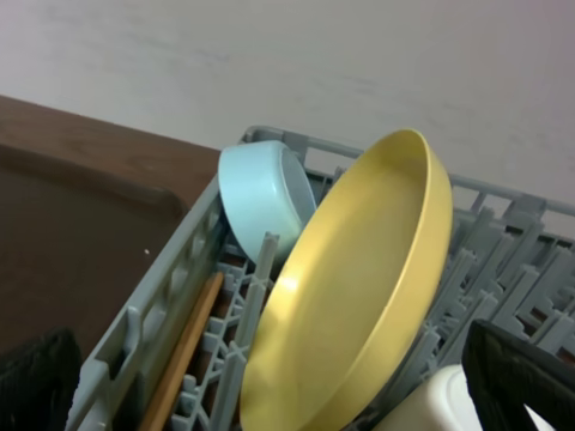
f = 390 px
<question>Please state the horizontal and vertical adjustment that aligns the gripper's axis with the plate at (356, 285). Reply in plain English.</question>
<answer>Aligning the claw with the plate at (356, 285) in the end effector's frame takes 59 mm right and 75 mm down.</answer>
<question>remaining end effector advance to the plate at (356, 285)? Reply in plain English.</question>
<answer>To be level with the plate at (356, 285), the gripper must still advance 137 mm.</answer>
